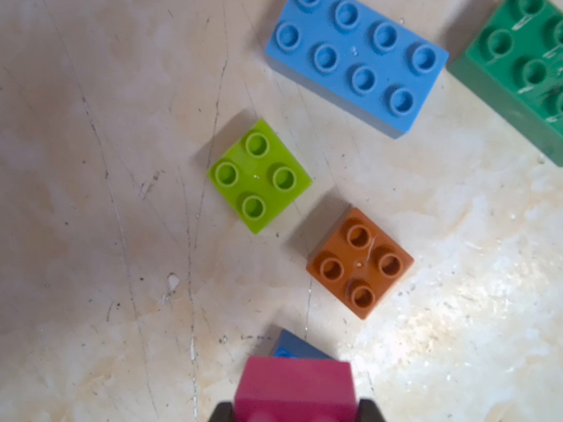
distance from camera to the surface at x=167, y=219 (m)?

0.165 m

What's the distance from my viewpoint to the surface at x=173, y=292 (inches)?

6.6 in

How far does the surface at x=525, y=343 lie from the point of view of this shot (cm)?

15.2 cm

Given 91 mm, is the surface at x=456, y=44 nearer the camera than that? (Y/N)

N

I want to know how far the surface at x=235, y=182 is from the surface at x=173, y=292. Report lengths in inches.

2.6 in

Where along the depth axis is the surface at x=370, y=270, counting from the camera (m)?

0.137 m

